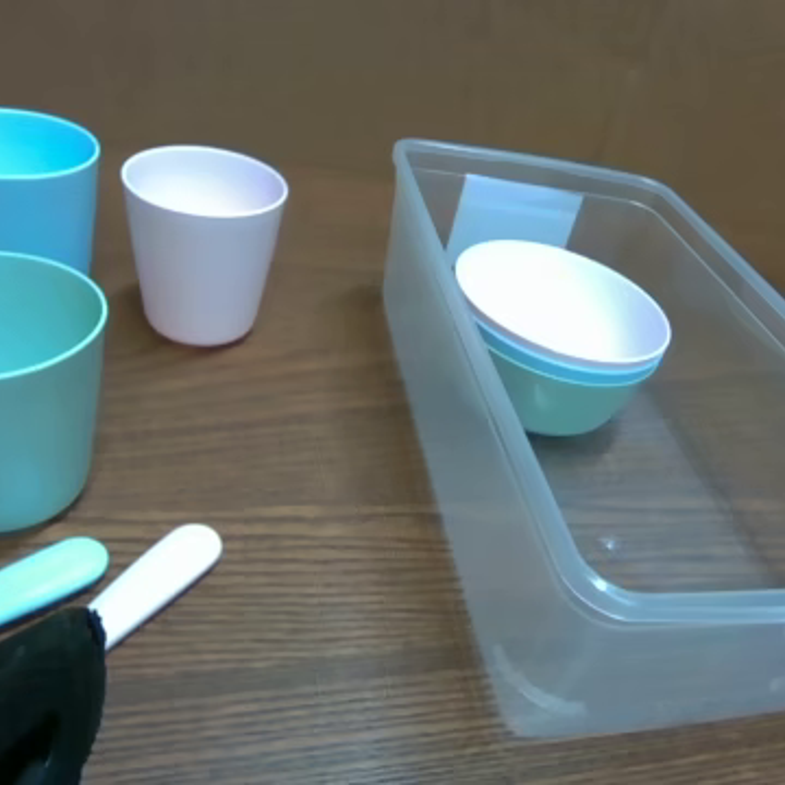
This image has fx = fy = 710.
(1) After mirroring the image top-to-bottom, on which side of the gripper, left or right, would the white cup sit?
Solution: left
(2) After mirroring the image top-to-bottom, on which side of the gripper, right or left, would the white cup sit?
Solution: left
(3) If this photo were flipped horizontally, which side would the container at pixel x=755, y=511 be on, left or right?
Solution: left
